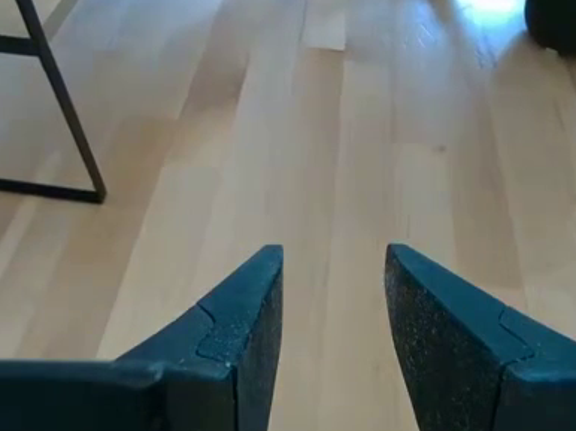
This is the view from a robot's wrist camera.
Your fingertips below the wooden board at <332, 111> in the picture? yes
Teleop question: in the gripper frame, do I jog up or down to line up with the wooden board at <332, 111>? down
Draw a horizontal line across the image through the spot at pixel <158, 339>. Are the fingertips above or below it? above
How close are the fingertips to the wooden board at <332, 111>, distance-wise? about 350 mm
